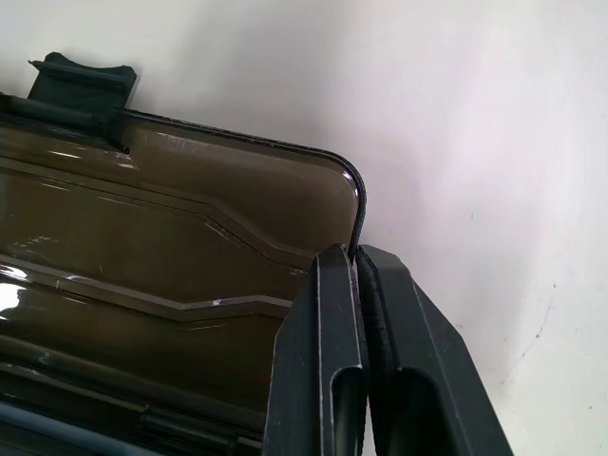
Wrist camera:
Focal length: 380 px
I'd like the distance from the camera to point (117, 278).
0.113 meters
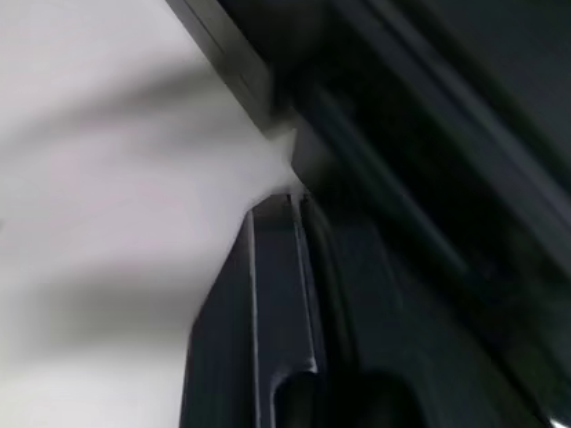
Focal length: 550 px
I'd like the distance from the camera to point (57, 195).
0.110 meters
